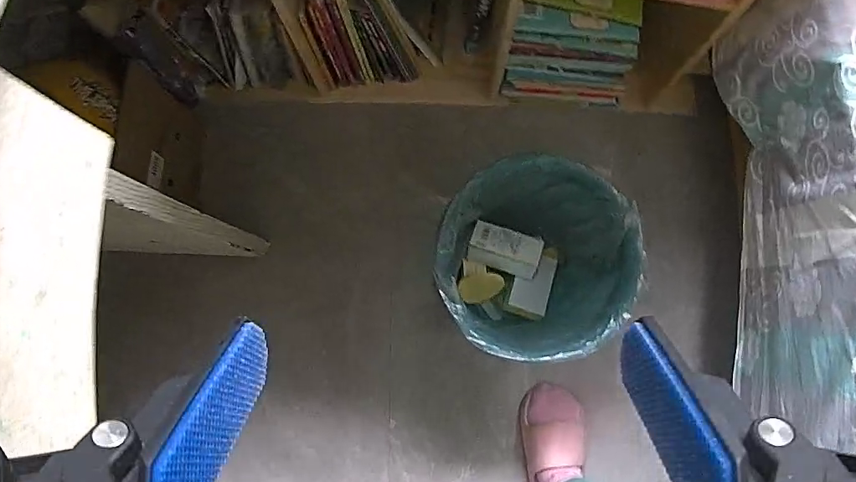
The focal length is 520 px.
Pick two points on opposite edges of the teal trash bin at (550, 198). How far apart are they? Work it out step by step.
Actual size: about 23.6 cm
Opposite edges: (437, 244), (643, 273)
Size in pixels = sqrt((643 - 437)^2 + (273 - 244)^2) = 208 px
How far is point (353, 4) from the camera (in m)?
0.638
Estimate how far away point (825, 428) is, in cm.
43.4
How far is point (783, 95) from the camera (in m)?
0.557
